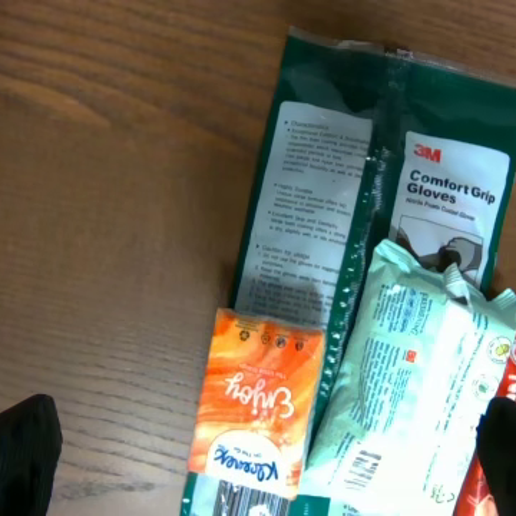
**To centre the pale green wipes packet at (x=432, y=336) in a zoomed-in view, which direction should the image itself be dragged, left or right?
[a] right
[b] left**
b

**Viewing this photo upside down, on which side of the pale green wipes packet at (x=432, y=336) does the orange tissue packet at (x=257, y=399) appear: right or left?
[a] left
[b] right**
b

